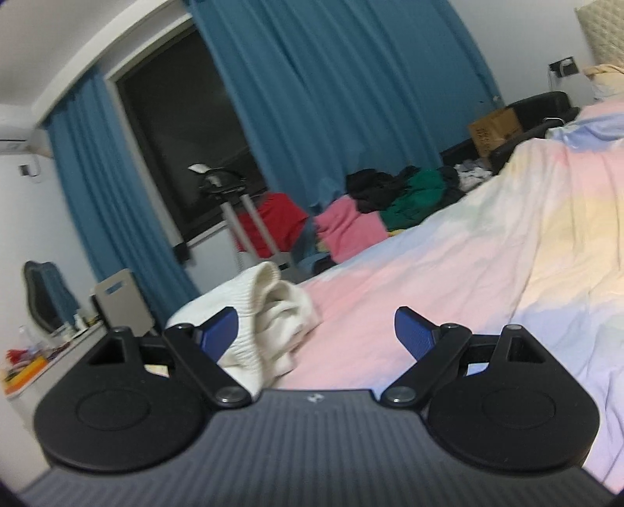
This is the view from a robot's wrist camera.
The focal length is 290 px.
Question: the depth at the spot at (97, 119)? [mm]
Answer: That's 1514 mm.

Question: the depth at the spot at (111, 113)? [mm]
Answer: That's 1538 mm.

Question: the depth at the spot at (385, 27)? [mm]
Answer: That's 1401 mm.

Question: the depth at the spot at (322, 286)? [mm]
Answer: That's 624 mm.

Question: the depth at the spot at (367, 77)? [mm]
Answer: That's 1504 mm.

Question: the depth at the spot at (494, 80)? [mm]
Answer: That's 1440 mm.

